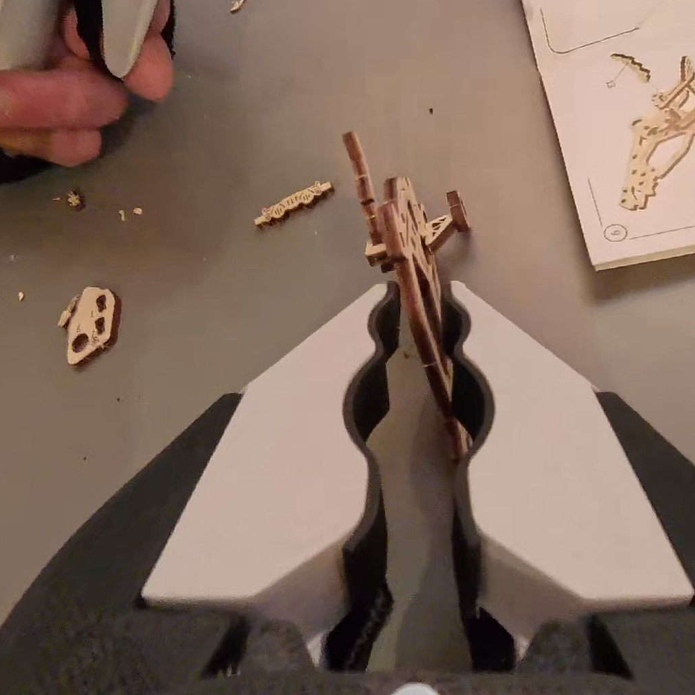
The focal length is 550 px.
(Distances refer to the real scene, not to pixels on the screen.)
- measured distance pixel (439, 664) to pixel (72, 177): 256 millimetres.
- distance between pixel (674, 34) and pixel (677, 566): 182 millimetres.
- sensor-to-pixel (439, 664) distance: 144 millimetres.
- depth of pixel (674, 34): 167 millimetres.
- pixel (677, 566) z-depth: 62 millimetres.
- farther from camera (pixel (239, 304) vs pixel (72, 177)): Pixel (72, 177).
